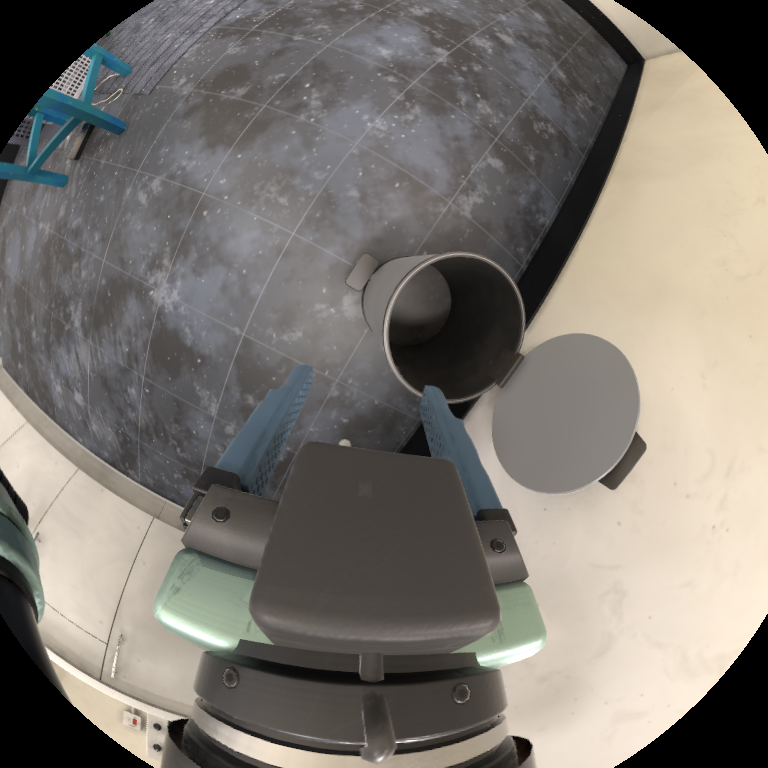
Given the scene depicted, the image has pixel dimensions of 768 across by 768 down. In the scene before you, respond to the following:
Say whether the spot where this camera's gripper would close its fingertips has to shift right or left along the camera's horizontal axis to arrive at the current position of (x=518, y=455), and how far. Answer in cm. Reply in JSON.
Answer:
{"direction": "right", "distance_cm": 21.0}

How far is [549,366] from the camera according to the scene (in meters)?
0.370

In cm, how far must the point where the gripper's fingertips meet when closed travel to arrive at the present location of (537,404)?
31.4

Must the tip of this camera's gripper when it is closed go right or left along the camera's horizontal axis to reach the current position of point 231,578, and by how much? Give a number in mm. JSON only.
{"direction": "left", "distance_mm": 19}

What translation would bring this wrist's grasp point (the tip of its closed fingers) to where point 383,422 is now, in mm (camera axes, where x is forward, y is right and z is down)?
(687, 9, 121)

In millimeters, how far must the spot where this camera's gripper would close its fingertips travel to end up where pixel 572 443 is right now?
296

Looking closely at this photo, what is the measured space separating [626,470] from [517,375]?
245 mm

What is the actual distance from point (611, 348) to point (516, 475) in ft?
0.756

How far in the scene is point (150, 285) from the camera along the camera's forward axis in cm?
53.9

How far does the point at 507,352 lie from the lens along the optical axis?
45.1 cm

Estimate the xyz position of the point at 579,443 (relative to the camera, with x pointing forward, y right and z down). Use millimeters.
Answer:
(280, 254, 77)

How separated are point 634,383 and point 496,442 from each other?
0.234 m

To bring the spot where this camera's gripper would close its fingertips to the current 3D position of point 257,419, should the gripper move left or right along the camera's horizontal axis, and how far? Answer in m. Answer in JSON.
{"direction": "left", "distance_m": 0.041}

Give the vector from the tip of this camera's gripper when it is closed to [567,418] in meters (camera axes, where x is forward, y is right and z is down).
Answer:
(0.142, 0.263, 0.045)

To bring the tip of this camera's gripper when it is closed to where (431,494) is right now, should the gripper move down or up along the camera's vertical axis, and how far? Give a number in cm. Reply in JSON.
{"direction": "down", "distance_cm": 1.6}

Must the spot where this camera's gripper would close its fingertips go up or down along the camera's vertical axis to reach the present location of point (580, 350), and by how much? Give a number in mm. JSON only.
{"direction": "up", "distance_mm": 52}

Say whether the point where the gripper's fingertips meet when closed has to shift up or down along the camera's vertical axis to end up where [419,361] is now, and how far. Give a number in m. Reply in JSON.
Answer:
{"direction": "up", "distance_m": 0.054}

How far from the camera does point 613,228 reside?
1.421 feet

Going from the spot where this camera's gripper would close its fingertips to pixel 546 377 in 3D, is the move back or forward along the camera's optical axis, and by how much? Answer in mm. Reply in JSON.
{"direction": "forward", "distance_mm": 199}

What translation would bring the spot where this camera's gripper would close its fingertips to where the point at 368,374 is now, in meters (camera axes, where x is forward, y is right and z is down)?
(0.609, -0.034, -0.030)
